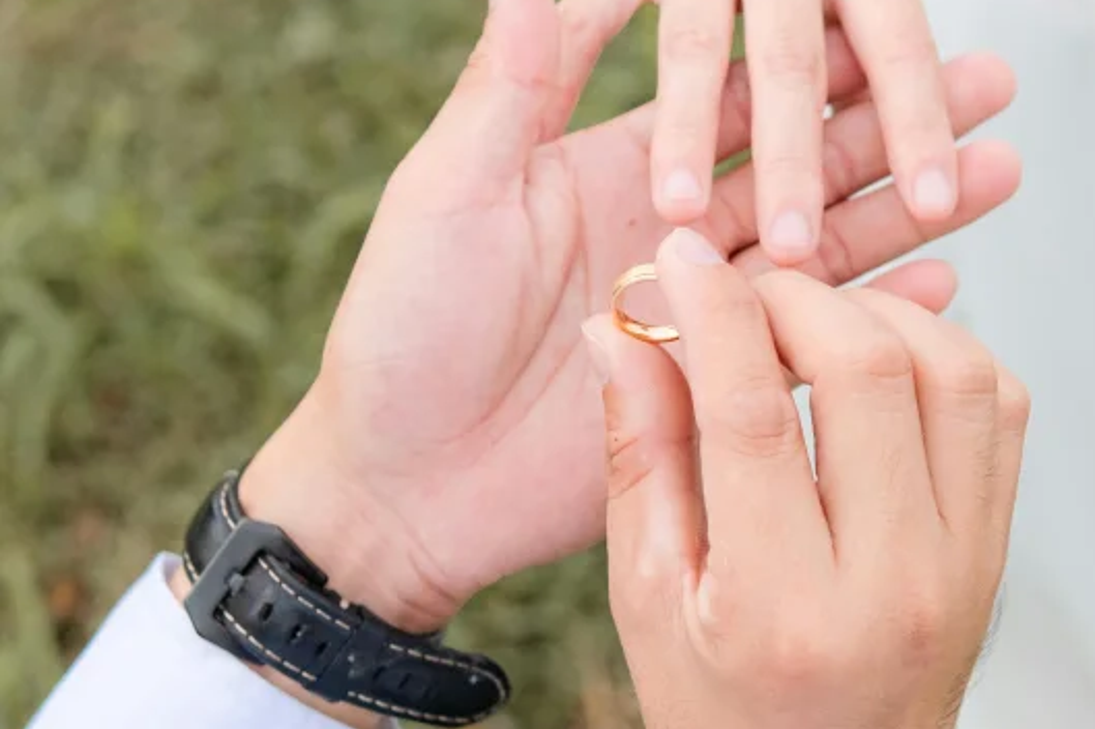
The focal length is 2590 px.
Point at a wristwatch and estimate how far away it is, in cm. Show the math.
Pixel: (321, 624)
Edge pixels: (185, 543), (481, 717)
Span in the image = sqrt((481 - 185)^2 + (717 - 543)^2) = 343 px
Physical span ≈ 7.5 cm
Depth = focal length * physical span / span in the image = 2590 * 7.5 / 343 = 56.6 cm
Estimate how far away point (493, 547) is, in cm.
58.4
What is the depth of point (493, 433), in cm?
58.6
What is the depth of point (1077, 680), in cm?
68.0
